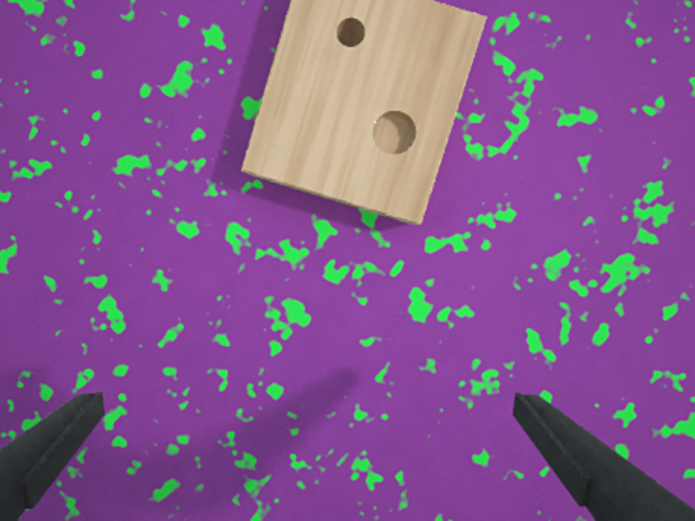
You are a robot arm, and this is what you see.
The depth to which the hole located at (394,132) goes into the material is 6 millimeters.
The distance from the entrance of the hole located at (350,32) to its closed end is 12 millimeters.
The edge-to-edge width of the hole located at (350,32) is 10 millimeters.
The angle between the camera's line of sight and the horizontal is 83°.
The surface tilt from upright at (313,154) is 90°.
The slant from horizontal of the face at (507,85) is 0°.
